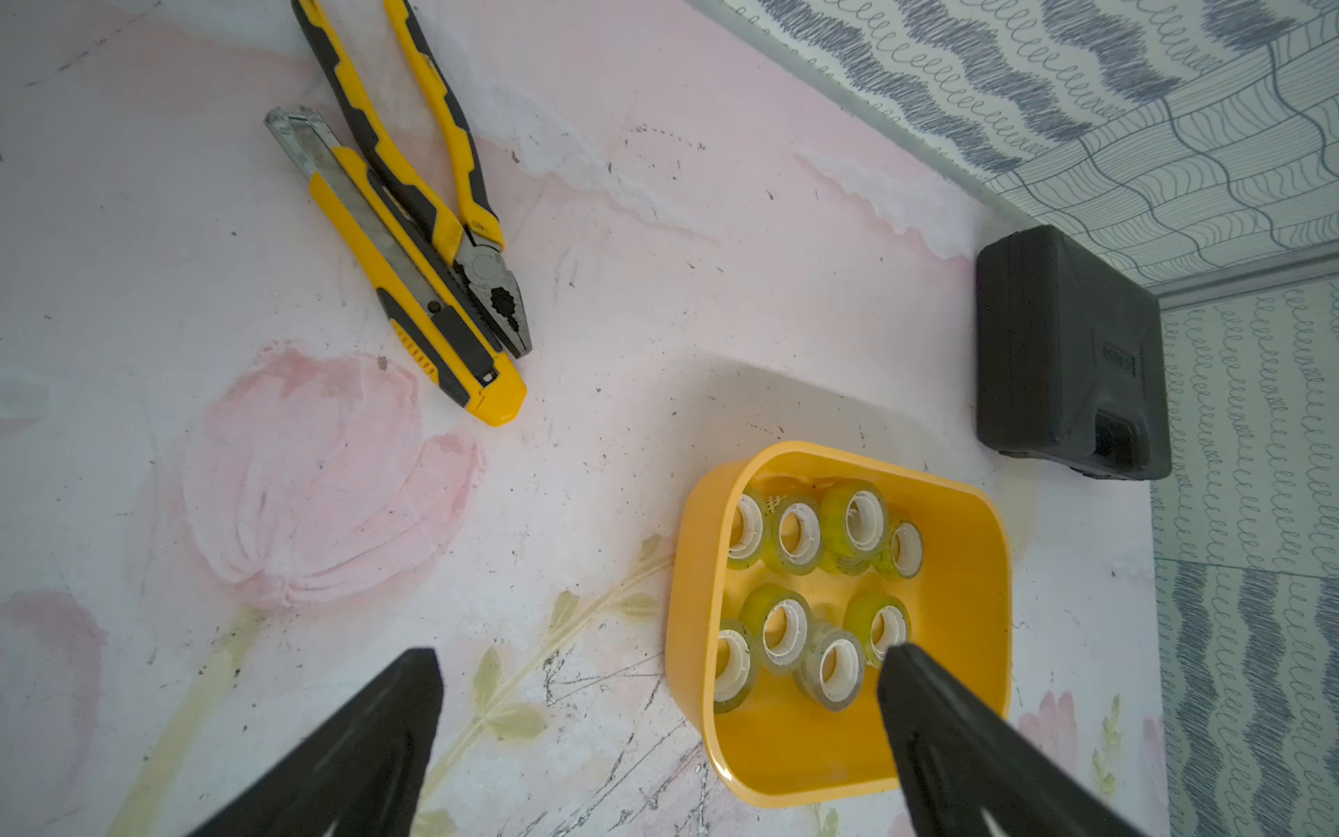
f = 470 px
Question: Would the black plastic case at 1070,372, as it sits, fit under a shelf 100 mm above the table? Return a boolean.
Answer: true

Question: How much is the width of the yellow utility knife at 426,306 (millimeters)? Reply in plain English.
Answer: A grasp on the yellow utility knife at 426,306 requires a jaw opening of about 30 mm.

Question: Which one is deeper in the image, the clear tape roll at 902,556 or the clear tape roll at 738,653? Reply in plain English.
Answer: Comparing how far the clear tape roll at 738,653 and the clear tape roll at 902,556 are from the camera, the farther is the clear tape roll at 902,556.

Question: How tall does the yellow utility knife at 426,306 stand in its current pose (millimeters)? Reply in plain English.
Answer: As it sits, the yellow utility knife at 426,306 is 21 mm tall.

